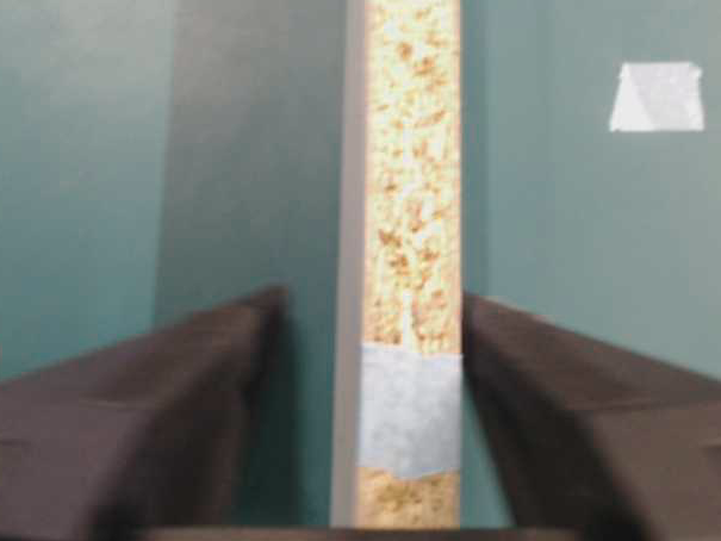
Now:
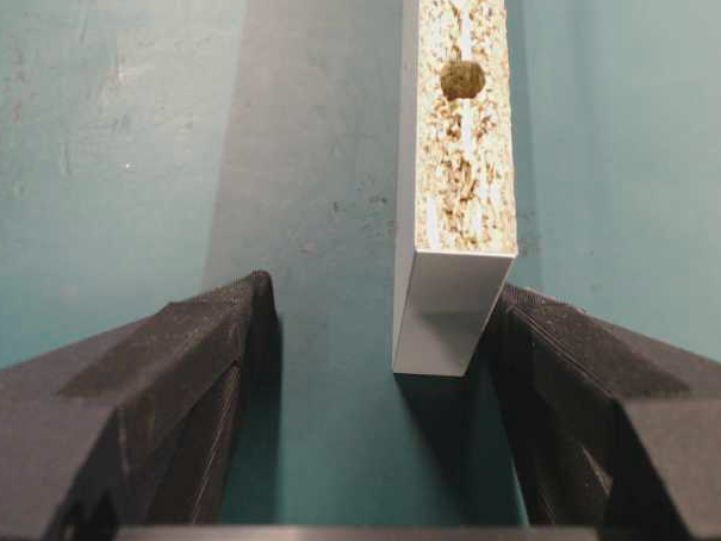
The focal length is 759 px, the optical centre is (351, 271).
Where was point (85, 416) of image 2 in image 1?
on the gripper
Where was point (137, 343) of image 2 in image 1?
on the gripper
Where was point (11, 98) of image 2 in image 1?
out of view
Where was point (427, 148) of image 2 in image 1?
moved
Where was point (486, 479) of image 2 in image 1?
out of view
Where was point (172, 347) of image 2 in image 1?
on the gripper
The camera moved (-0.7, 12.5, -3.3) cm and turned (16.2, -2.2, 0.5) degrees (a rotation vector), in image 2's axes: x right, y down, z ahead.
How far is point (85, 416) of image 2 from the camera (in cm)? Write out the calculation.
Match in image 1: it moves with the camera, so can't triangulate
Estimated depth: about 8.0 cm
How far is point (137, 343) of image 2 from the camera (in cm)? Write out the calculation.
Match in image 1: it moves with the camera, so can't triangulate
Estimated depth: about 10.6 cm
